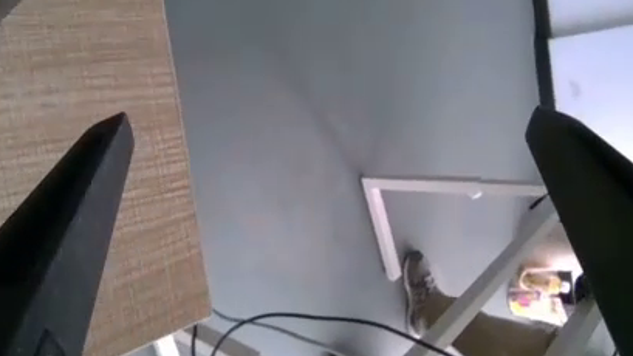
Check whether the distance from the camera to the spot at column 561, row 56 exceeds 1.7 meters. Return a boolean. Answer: true
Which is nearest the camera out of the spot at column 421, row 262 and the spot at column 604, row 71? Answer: the spot at column 421, row 262
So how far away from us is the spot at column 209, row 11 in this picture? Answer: 1.17 meters
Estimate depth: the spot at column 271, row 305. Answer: 1.33 meters
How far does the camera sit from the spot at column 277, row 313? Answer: 1.33 meters
